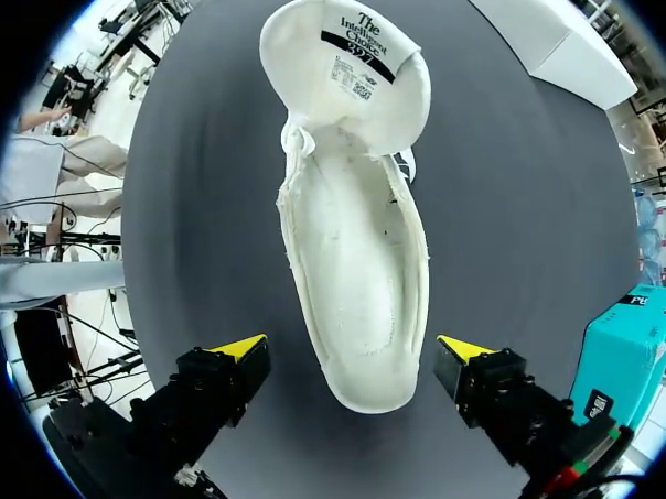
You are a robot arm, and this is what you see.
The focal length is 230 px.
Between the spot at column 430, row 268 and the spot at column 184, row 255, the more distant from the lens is the spot at column 184, row 255.
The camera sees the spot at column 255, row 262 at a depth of 0.22 metres.
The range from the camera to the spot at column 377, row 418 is 0.20 metres.
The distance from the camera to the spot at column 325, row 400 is 0.21 metres.
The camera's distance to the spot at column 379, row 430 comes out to 0.20 metres.
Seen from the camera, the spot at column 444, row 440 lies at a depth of 0.19 metres.
